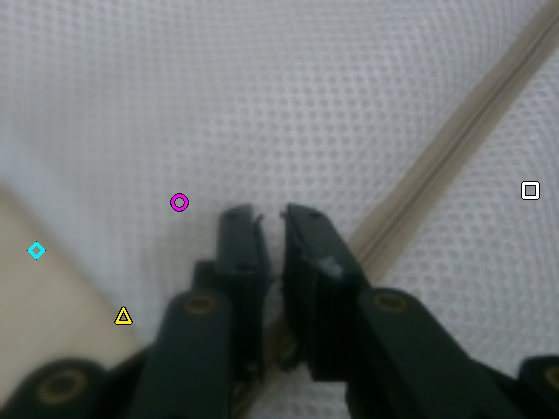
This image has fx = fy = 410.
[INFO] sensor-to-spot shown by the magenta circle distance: 108 mm
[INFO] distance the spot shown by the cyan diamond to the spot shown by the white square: 159 mm
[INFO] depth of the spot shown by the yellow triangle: 95 mm
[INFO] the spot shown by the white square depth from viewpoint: 144 mm
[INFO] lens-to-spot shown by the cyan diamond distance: 113 mm
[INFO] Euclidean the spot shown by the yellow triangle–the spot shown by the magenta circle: 33 mm
